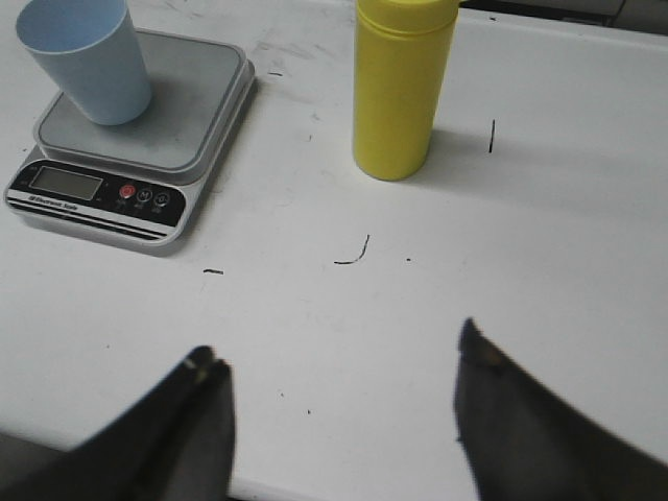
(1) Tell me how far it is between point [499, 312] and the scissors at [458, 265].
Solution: no scissors visible
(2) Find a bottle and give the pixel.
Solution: [397, 88]
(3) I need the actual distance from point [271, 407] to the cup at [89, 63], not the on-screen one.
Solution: 13.2 inches
